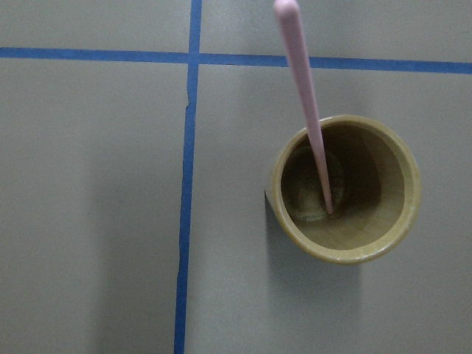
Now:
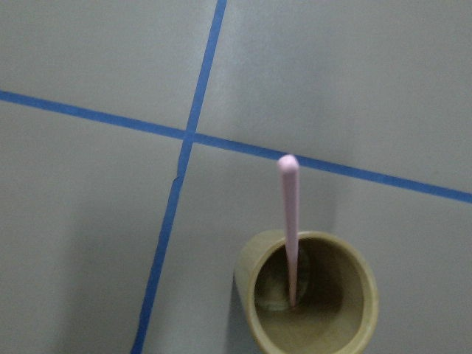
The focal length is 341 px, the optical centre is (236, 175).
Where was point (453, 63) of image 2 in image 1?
out of view
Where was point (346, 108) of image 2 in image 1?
out of view
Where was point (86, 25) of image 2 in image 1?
out of view
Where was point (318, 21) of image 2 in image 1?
out of view
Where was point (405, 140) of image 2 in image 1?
out of view
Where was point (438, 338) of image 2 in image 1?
out of view
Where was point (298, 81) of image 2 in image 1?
out of view
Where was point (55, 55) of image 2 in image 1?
out of view
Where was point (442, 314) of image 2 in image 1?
out of view
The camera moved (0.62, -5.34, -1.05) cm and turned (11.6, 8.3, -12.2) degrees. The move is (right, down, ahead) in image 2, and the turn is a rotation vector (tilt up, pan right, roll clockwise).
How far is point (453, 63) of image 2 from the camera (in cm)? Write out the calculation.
Match in image 1: out of view, so can't triangulate
Estimated depth ≈ 40.1 cm
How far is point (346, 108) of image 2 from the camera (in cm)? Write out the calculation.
Match in image 1: out of view, so can't triangulate
Estimated depth ≈ 37.5 cm
